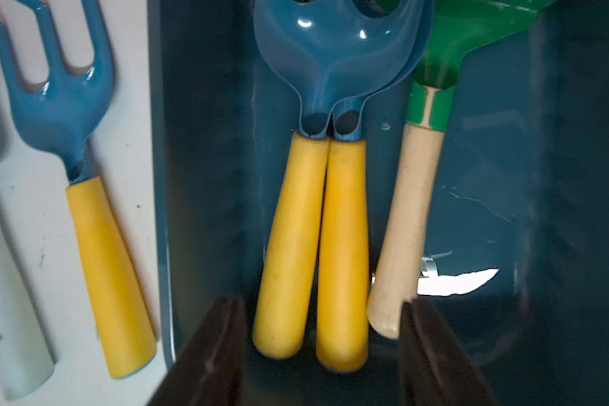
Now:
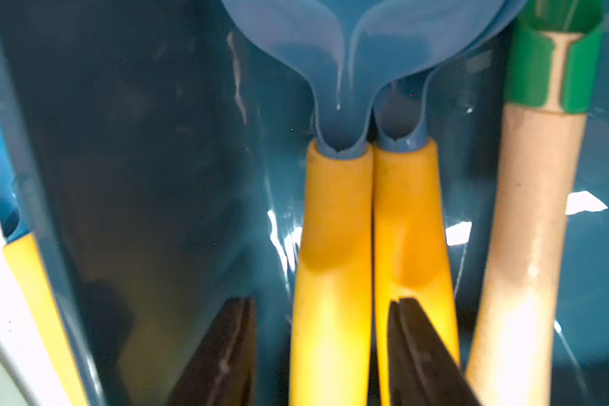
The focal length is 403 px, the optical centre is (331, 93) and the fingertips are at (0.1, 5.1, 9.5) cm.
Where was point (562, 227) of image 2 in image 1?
[429, 194]
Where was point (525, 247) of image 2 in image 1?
[407, 204]
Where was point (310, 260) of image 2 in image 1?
[285, 202]
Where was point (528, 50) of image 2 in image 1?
[416, 94]
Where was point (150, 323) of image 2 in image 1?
[179, 239]
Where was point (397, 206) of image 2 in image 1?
[340, 175]
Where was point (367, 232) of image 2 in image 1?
[321, 189]
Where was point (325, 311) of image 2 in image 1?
[291, 234]
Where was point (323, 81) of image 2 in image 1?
[306, 96]
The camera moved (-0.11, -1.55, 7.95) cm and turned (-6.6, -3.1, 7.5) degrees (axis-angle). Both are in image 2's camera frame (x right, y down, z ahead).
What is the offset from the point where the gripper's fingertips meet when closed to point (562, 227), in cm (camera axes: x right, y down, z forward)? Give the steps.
In image 1: (429, 194)
Lens distortion: small
Corrected for the turn = (429, 194) rotated by (6.6, 3.1, -7.5) degrees = (460, 132)
Parallax in x = 460 − 562 = -102 px
Pixels from centre = 460 − 331 = 129 px
Depth = (focal length × move right − pixels from centre × move ahead) / parallax = (403 × (-0.11) − 129 × 7.95) / (-102) = (-44.33 − 1025.55) / (-102) = -1069.88 / (-102) = 10.5 cm
Right of the camera ≈ 6.1 cm
Down from the camera ≈ 3.3 cm
From the fingertips = (right, down, depth) − fingertips = (6.1, 3.3, 10.5) − (0.1, 5.1, 9.5) = (6.0, -1.8, 1.0) cm
Between the fingers? no
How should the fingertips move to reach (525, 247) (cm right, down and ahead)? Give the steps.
In image 1: (407, 204)
Lens distortion: small
Corrected for the turn = (407, 204) rotated by (6.6, 3.1, -7.5) degrees = (439, 145)
Parallax in y = 145 − 247 = -102 px
Pixels from centre = 145 − 93 = 52 px
Depth = (focal length × move down − pixels from centre × move ahead) / parallax = (403 × (-1.55) − 52 × 7.95) / (-102) = (-624.65 − 413.4) / (-102) = -1038.05 / (-102) = 10.2 cm
Right of the camera ≈ 5.0 cm
Down from the camera ≈ 3.7 cm
From the fingertips = (right, down, depth) − fingertips = (5.0, 3.7, 10.2) − (0.1, 5.1, 9.5) = (4.9, -1.4, 0.7) cm
Between the fingers? maybe
